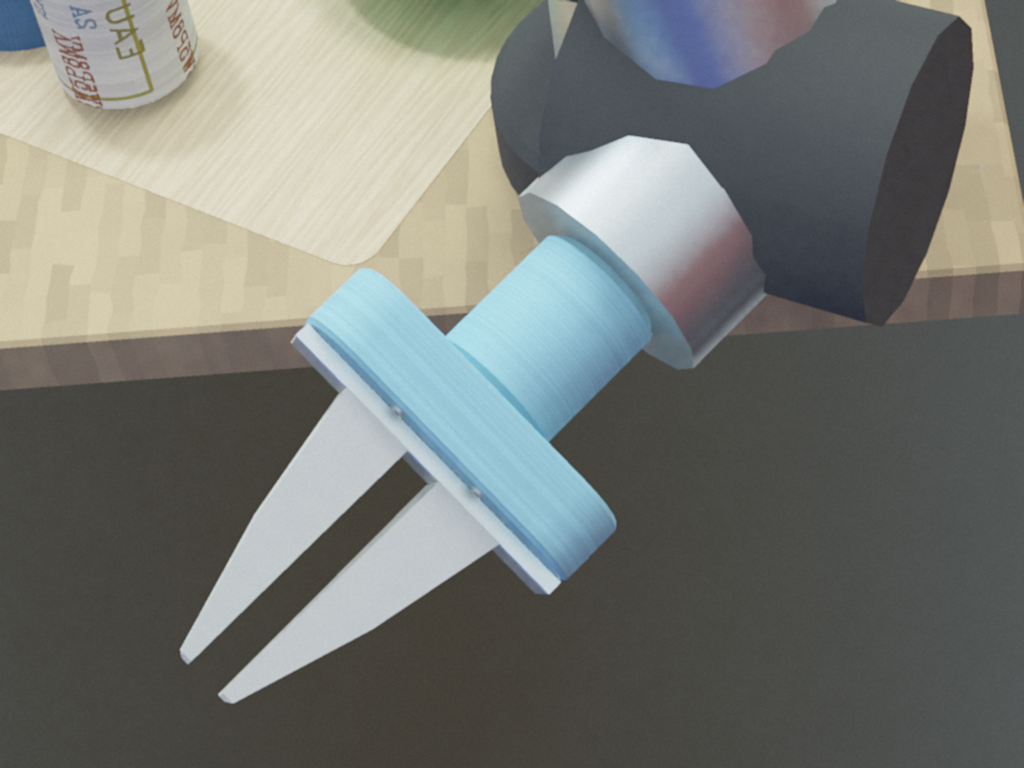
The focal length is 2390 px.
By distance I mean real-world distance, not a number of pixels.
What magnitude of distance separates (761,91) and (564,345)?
0.096 meters

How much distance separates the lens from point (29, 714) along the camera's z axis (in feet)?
5.316

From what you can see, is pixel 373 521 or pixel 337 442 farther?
pixel 373 521

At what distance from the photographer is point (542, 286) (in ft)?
2.381

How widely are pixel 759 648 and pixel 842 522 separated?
116 mm

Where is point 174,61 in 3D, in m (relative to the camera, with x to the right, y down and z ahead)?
(-0.139, -0.132, 0.983)

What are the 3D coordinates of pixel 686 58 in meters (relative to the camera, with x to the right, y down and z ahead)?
(0.052, -0.097, 0.713)

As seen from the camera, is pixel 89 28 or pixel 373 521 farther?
pixel 373 521

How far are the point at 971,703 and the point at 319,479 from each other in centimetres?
92.2

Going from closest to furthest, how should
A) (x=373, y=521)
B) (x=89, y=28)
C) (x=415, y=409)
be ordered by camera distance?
1. (x=415, y=409)
2. (x=89, y=28)
3. (x=373, y=521)

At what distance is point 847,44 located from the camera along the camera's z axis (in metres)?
0.710

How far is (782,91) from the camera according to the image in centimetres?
70.8

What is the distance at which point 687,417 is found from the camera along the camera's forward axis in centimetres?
171.5

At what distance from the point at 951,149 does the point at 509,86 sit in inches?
8.57

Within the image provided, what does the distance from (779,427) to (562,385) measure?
99.4 centimetres

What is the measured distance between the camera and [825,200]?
0.704 m

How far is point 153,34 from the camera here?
96.5cm

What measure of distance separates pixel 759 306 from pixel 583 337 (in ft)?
0.660

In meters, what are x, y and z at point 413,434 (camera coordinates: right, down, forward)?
(-0.030, 0.015, 0.723)

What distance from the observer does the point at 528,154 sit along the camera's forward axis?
910 mm

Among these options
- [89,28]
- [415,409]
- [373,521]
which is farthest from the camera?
[373,521]

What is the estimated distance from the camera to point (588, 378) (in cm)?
72.8
